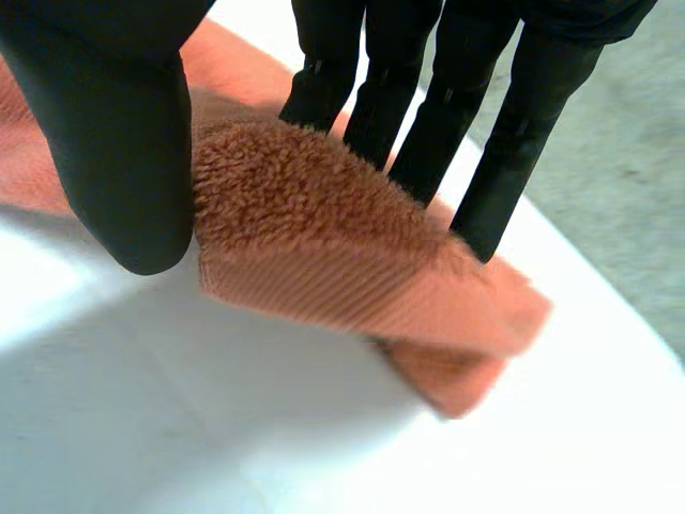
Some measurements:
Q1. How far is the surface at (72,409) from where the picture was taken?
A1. 12.4 centimeters.

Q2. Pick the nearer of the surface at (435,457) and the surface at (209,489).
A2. The surface at (209,489).

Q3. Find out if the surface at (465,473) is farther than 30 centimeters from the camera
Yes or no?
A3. No.

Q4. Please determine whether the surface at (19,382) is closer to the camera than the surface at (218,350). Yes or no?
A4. Yes.

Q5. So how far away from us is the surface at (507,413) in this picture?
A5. 24.3 centimeters.

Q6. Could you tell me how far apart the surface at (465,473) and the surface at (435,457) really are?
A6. 1.9 centimeters.

